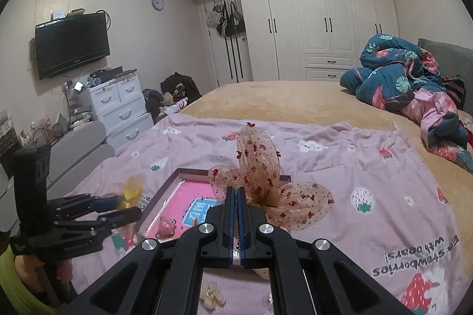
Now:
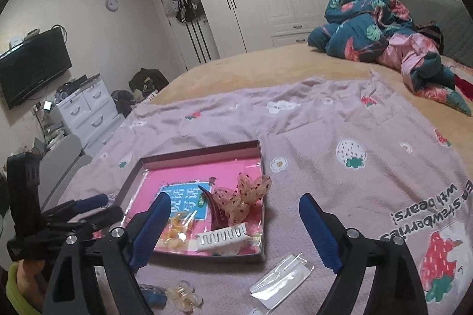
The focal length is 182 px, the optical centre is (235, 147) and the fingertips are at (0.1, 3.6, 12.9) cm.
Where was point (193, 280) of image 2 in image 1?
[220, 283]
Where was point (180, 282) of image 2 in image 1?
[209, 284]
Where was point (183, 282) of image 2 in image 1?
[212, 284]
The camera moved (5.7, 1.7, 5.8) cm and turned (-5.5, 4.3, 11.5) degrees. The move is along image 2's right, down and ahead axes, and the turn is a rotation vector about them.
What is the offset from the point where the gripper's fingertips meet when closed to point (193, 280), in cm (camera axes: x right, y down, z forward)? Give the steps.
In image 1: (220, 283)
Lens distortion: too large to triangulate
Depth: about 19.9 cm
Right of the camera: about -5.8 cm
Down from the camera: about 18.6 cm
From the fingertips = (right, down, depth) - fingertips = (-5.8, 18.6, 19.9) - (0.1, 3.6, 12.9) = (-5.9, 15.0, 7.0) cm
Is that point where the fingertips would close? no
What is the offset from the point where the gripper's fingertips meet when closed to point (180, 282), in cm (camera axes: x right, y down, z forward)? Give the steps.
In image 1: (209, 284)
Lens distortion: too large to triangulate
Depth: about 18.5 cm
Right of the camera: about -7.3 cm
Down from the camera: about 18.0 cm
From the fingertips = (right, down, depth) - fingertips = (-7.3, 18.0, 18.5) - (0.1, 3.6, 12.9) = (-7.4, 14.4, 5.6) cm
Is that point where the fingertips would close? no
